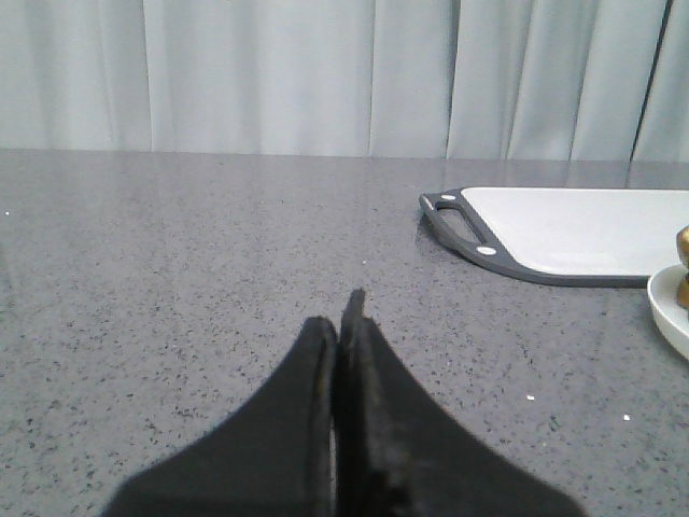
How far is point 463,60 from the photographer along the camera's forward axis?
725mm

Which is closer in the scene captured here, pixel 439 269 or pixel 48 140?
pixel 439 269

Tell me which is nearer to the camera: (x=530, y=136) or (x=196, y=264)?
(x=196, y=264)

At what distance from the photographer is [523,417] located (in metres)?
0.251

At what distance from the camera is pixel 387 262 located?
16.45 inches

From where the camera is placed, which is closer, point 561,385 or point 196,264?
point 561,385

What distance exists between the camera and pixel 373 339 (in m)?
0.107

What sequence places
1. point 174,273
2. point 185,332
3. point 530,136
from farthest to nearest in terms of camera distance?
point 530,136 → point 174,273 → point 185,332

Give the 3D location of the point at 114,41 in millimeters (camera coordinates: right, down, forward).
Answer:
(-305, -255, 703)

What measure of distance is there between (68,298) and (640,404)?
341mm

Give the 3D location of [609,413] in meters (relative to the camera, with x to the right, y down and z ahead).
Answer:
(0.127, 0.086, 0.255)

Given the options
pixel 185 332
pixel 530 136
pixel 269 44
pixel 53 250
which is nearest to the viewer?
pixel 185 332

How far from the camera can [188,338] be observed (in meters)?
0.308

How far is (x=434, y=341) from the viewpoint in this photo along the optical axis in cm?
31.1

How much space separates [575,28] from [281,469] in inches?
31.67

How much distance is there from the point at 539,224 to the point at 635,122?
1.310ft

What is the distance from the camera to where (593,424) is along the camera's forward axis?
0.247m

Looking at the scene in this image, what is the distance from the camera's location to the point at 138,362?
28.6cm

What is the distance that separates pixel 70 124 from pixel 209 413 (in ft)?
2.090

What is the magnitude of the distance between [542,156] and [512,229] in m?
0.364

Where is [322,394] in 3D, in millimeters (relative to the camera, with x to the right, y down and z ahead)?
(-4, 27, 90)

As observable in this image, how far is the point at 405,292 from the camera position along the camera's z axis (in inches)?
14.52

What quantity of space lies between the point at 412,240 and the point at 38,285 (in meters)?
0.288
